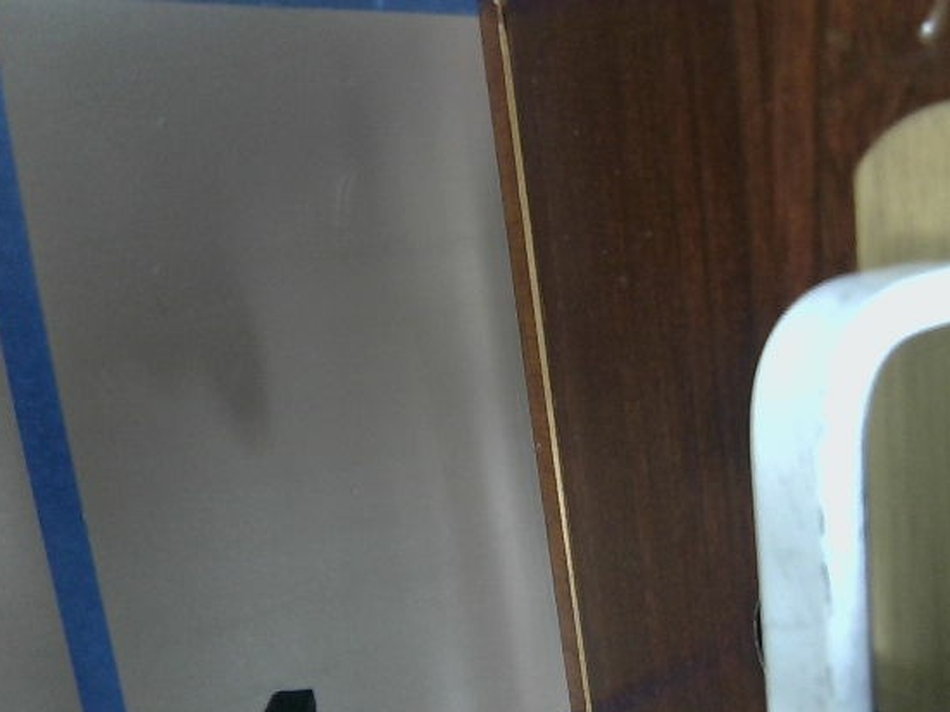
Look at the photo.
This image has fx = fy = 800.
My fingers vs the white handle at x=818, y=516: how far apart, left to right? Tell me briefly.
Approximately 0.034 m right.

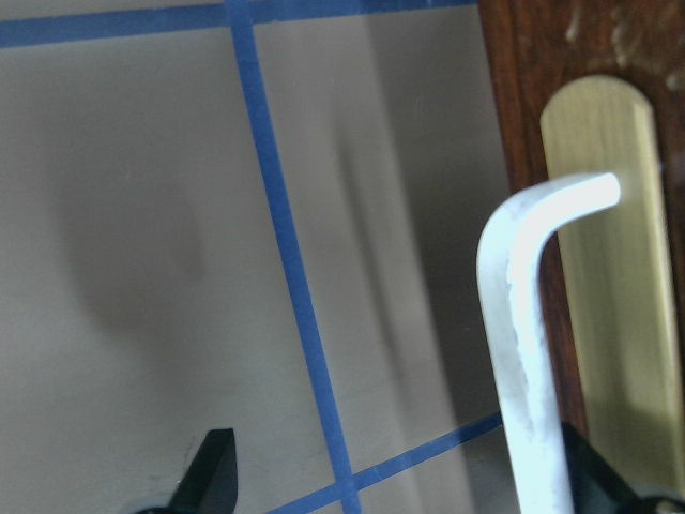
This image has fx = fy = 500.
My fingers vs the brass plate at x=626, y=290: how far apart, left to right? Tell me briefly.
Approximately 0.065 m right.

